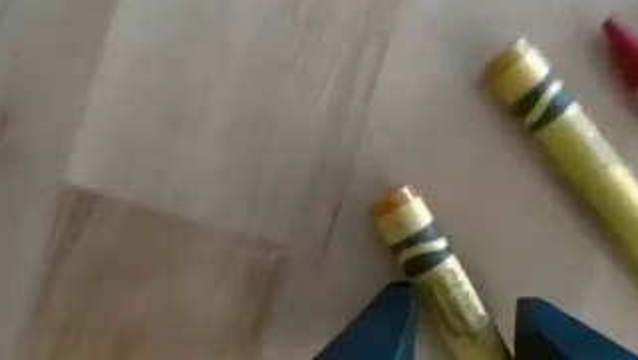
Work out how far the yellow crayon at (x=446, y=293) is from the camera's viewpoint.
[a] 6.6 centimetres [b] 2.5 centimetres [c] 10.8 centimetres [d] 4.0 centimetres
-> c
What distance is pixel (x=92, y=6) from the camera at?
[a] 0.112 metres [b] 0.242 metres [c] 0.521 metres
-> a
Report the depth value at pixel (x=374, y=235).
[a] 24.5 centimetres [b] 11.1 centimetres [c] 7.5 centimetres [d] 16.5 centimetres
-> b
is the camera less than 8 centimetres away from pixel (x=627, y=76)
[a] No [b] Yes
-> a
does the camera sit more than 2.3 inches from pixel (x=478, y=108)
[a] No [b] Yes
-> b
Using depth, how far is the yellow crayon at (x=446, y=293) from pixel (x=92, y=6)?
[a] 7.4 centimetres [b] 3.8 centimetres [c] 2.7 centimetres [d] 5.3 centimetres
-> a
